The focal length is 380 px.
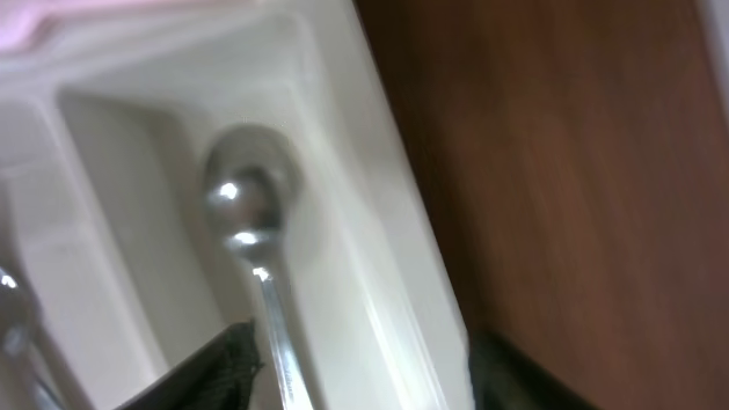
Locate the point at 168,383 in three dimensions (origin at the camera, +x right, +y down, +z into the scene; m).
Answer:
(-0.033, 0.030, 0.062)

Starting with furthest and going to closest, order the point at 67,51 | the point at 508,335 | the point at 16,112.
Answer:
1. the point at 508,335
2. the point at 67,51
3. the point at 16,112

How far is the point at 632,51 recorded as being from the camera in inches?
8.84

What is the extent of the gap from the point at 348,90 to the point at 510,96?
11.2cm

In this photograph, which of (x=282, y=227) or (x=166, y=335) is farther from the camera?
(x=282, y=227)

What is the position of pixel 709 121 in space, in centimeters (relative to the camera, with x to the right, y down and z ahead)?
(21.4, -5.2, 23.5)

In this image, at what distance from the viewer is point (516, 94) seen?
0.702 feet

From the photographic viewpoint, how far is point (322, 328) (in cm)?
19.7

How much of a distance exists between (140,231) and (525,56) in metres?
0.216

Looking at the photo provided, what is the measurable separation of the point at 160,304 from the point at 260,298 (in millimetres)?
51

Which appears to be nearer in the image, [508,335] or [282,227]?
[282,227]

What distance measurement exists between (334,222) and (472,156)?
0.279ft

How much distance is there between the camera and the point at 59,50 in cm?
17.5

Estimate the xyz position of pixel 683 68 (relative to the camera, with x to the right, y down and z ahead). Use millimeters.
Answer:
(194, -83, 231)

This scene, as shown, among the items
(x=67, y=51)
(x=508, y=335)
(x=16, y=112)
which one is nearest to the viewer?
(x=16, y=112)

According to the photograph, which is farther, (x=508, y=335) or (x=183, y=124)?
(x=508, y=335)

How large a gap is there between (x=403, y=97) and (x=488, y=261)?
0.103 m

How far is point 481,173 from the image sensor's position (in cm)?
21.2

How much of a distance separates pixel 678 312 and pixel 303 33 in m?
0.272

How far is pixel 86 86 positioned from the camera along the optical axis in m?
0.138

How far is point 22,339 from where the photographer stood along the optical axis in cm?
17.4

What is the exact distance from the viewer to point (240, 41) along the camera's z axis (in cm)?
14.9

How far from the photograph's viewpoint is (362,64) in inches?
5.80
